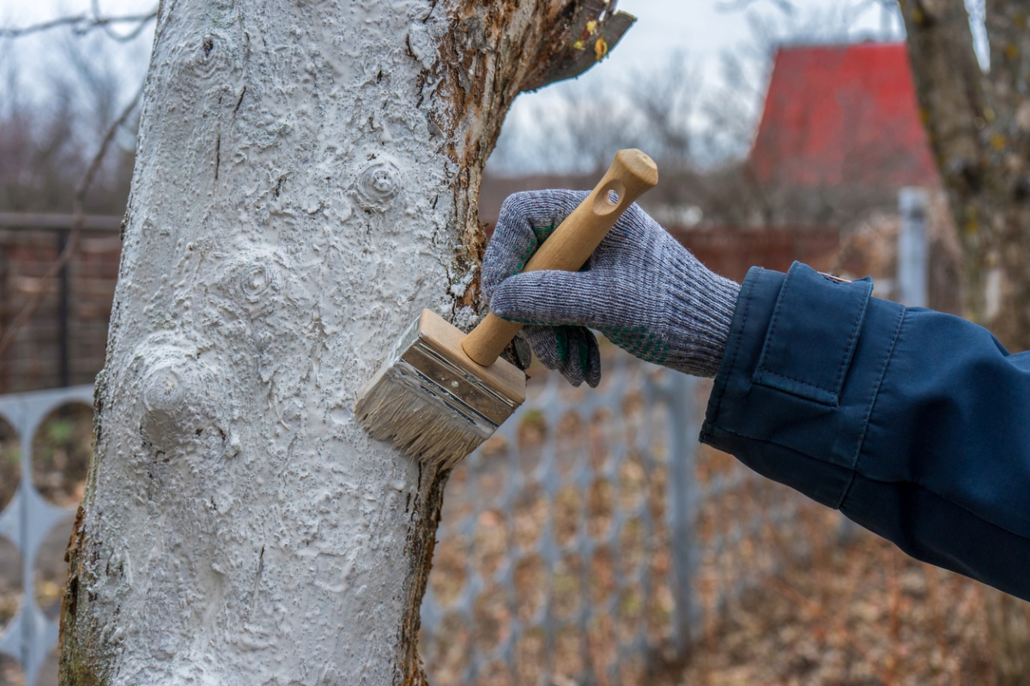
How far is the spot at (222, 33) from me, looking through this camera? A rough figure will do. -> ~572 millimetres
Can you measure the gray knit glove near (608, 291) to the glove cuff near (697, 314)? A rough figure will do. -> ~69 millimetres
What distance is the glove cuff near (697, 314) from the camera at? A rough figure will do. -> ~632 millimetres
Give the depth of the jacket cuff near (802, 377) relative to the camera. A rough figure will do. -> ~607 millimetres
